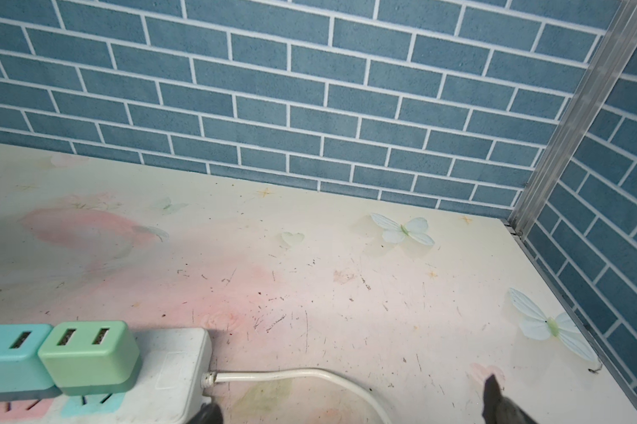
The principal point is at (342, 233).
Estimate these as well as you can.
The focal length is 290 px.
[request] Using a camera-centered coordinate system with x forward, y left, z up, where is the mint green plug, in centimetres?
[reply] (17.6, 16.2, -5.9)
